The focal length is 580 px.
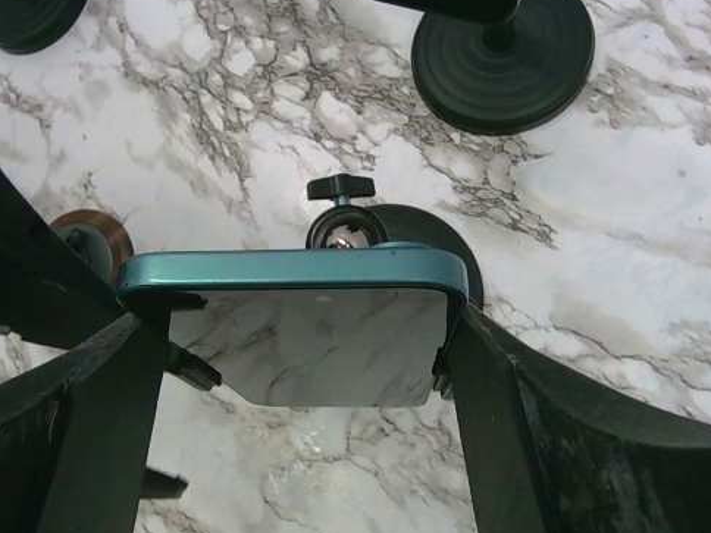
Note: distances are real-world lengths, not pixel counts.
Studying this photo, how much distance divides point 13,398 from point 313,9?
38.7 cm

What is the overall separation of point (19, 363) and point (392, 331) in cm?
38.6

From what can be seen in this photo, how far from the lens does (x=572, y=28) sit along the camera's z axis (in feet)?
1.144

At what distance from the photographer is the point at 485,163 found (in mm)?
362

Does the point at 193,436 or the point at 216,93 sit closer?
the point at 193,436

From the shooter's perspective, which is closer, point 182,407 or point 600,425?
point 600,425

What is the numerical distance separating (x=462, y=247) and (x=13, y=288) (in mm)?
239

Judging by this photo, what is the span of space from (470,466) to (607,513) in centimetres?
6.5

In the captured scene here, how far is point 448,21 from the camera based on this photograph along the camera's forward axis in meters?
0.367

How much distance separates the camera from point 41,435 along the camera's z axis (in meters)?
0.084

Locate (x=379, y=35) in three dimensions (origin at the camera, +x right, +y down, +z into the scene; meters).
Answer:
(0.017, -0.161, 0.395)

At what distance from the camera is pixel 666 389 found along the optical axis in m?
0.316

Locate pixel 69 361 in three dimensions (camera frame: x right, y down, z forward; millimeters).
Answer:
(-52, 17, 104)

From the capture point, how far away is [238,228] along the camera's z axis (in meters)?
0.396

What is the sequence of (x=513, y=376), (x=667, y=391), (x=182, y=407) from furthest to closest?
1. (x=182, y=407)
2. (x=667, y=391)
3. (x=513, y=376)

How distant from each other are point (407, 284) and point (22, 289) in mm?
133

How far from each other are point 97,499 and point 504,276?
0.281 m

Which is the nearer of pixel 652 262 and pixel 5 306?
pixel 5 306

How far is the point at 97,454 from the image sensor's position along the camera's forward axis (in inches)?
4.05

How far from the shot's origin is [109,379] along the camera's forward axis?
0.353 feet

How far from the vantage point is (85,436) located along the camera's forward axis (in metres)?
0.098

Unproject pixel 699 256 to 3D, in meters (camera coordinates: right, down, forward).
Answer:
(0.190, -0.006, 0.323)

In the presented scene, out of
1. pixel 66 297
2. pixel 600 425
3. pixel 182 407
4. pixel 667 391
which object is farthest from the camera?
pixel 182 407
